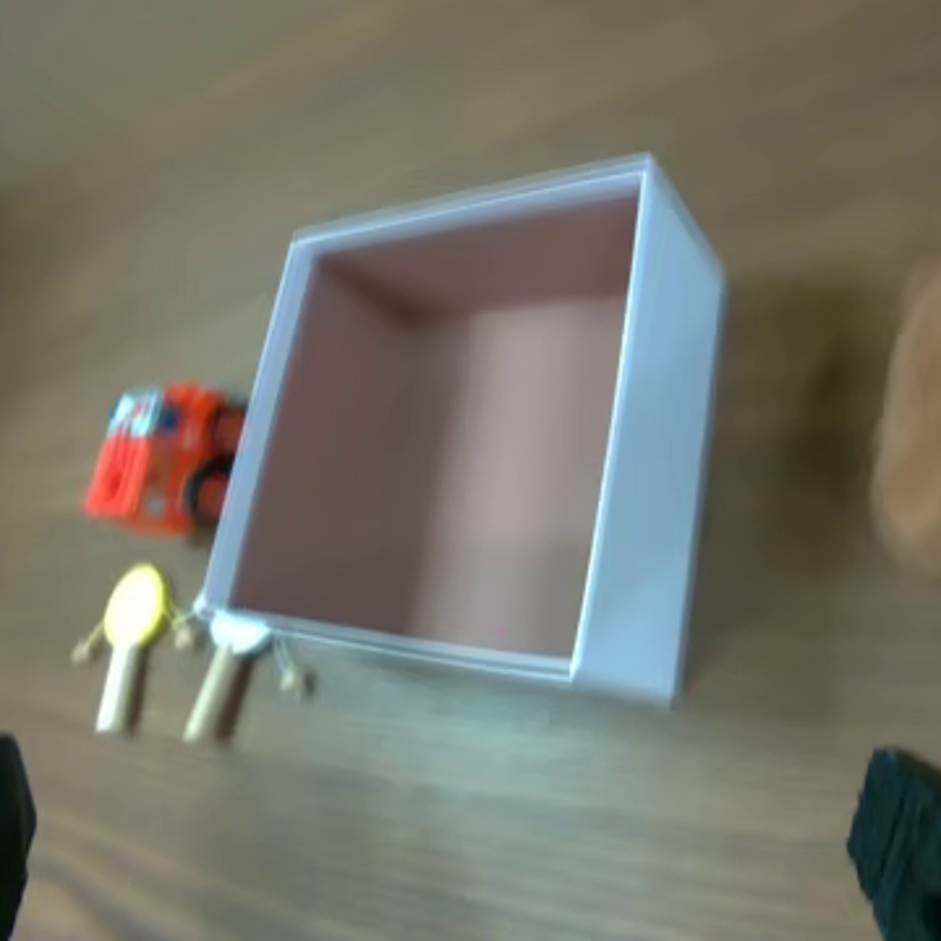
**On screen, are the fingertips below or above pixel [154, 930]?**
above

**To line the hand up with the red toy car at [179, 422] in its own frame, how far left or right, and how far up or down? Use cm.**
16.9 cm left and 11.4 cm down

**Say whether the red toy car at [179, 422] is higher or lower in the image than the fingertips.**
higher

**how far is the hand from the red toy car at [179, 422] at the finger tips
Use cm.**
44.6 cm

